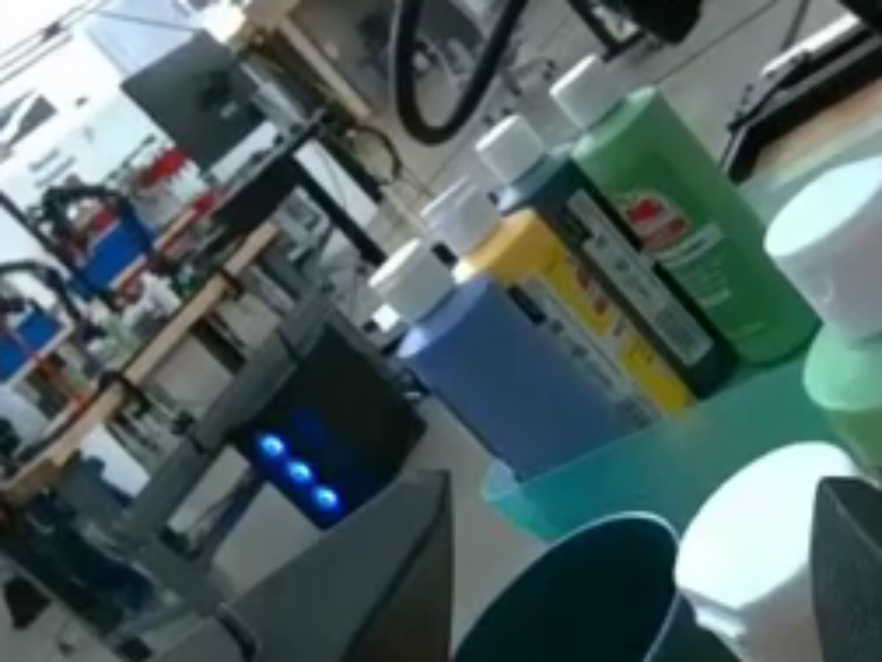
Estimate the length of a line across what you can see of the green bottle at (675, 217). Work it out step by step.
Physical span ≈ 4.8 cm
Edges: (644, 243), (726, 177)
Span in the image = √((726 − 644)² + (243 − 177)²) = 105 px
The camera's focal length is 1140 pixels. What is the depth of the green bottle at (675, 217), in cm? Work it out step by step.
Depth = focal length × physical span / span in the image = 1140 × 4.8 / 105 = 52.1 cm
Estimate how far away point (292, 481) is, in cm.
330.4
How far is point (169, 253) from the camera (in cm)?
323.5
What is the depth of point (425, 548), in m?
0.088
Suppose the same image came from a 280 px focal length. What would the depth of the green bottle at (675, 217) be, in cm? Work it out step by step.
Depth = focal length × physical span / span in the image = 280 × 4.8 / 105 = 12.8 cm
